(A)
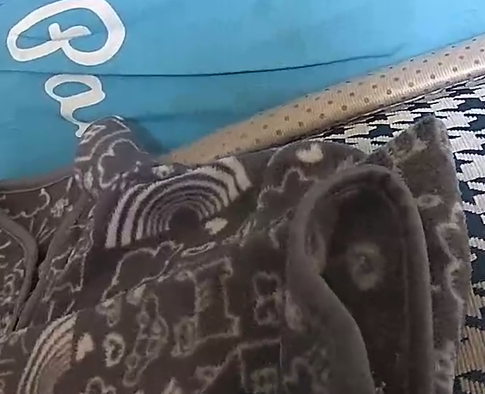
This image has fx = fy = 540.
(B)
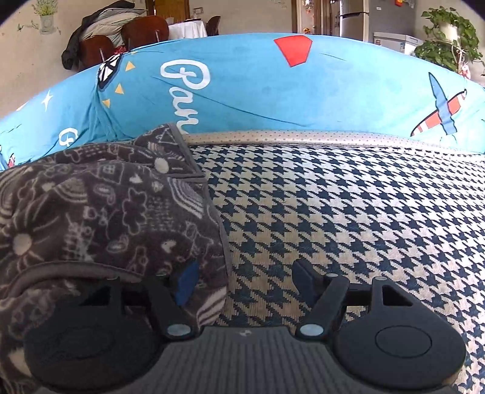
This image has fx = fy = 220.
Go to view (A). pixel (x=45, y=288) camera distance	290 millimeters
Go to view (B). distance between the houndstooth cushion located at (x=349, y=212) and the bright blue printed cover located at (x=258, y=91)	227 millimeters
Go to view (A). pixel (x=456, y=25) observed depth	303 millimeters
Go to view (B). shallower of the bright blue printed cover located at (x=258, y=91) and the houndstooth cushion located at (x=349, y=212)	The houndstooth cushion
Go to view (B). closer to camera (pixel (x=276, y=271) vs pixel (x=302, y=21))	Pixel (x=276, y=271)
